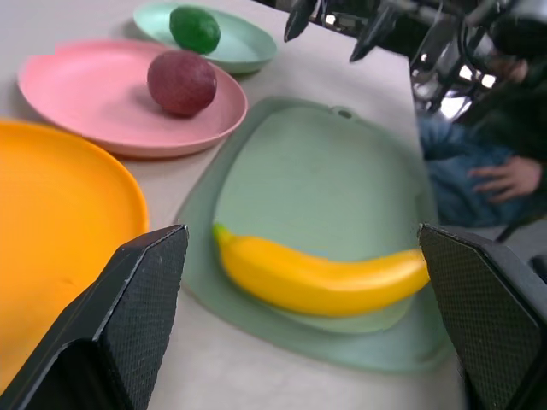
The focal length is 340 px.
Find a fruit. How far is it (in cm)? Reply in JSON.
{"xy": [295, 281], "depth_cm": 19.1}
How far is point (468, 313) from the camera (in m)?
0.076
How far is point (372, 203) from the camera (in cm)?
30.6
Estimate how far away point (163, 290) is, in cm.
8.1
